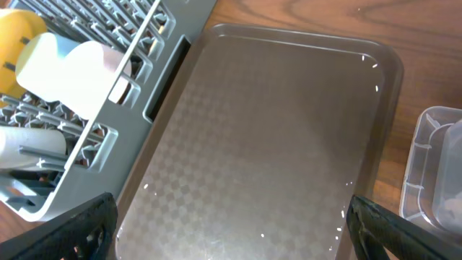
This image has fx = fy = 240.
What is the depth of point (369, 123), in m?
0.278
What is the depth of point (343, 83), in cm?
30.3
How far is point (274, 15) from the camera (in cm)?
37.6
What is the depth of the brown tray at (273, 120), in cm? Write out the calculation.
Actual span ≈ 30.9 cm
Edges: (149, 137), (377, 166)
Span in pixels = sqrt((377 - 149)^2 + (166 - 137)^2) = 230 px
Depth = focal length * actual span / span in pixels = 240 * 30.9 / 230 = 32.2 cm
